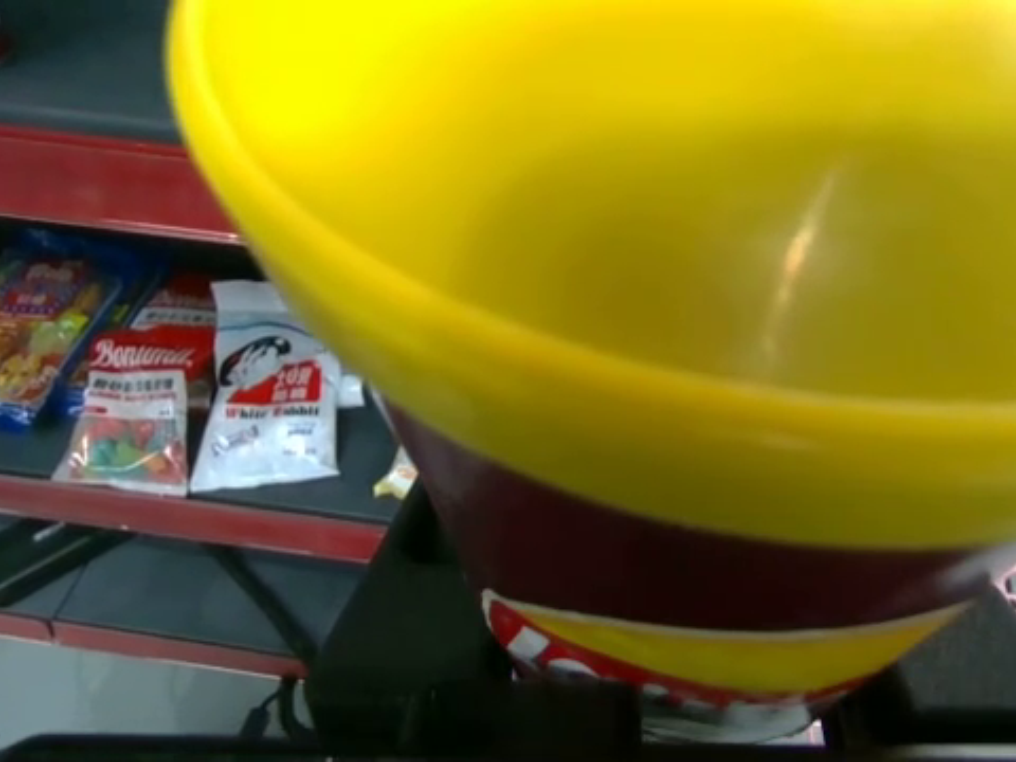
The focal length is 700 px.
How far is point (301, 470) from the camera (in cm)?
65.7
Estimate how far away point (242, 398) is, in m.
0.672
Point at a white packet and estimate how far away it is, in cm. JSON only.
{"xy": [269, 443], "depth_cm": 66.0}
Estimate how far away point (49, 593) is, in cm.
100.0
